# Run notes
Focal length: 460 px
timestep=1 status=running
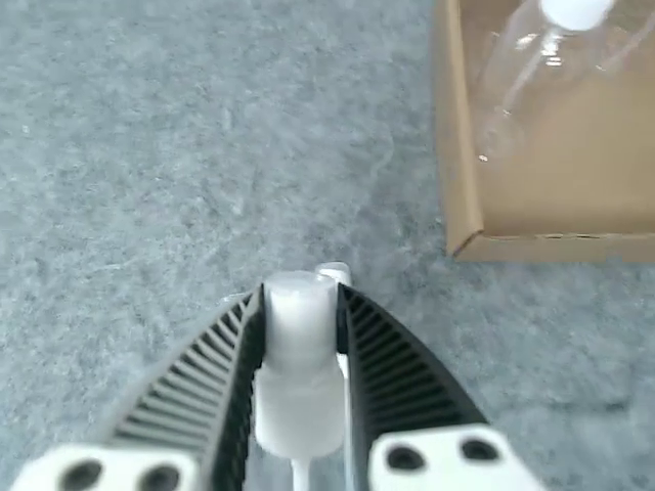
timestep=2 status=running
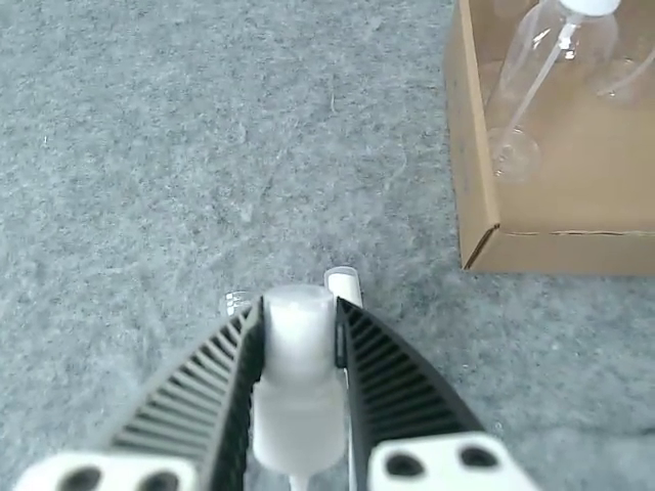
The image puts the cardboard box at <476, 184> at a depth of 0.226 m.
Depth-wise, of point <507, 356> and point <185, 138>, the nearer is point <507, 356>.
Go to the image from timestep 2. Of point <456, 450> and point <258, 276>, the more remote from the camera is point <258, 276>.
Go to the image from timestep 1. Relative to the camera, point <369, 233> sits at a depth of 0.304 m.
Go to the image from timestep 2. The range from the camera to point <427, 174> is 0.273 m.
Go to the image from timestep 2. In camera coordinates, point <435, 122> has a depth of 0.288 m.
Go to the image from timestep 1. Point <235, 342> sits 0.108 m from the camera.
